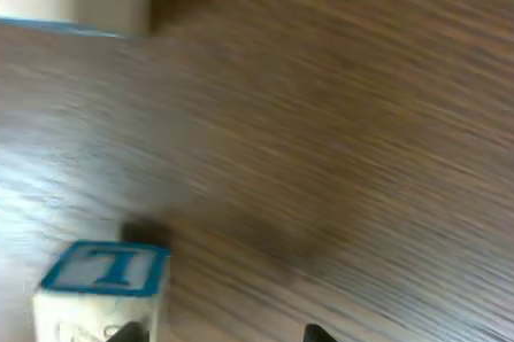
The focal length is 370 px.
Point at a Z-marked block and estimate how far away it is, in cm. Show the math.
Pixel: (101, 288)
Edges: (35, 313), (161, 318)
Size in pixels = √((161 - 35)² + (318 - 313)²) = 126 px
True size ≈ 3.4 cm
Distance from the camera = focal length · true size / size in pixels = 370 · 3.4 / 126 = 10.0 cm
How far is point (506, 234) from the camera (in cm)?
8.8
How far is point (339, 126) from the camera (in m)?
0.092
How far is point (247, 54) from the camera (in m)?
0.094
